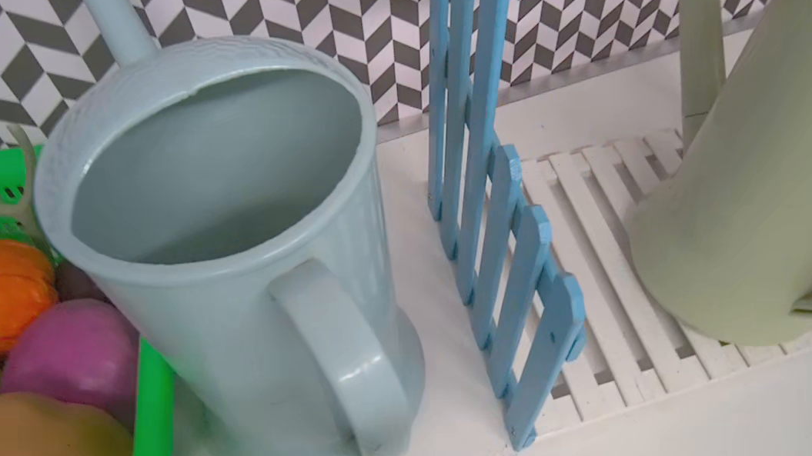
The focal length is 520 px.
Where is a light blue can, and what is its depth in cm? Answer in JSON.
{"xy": [223, 265], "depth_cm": 15.9}
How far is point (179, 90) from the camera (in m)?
0.171
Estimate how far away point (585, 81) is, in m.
0.516
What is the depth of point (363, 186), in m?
0.181
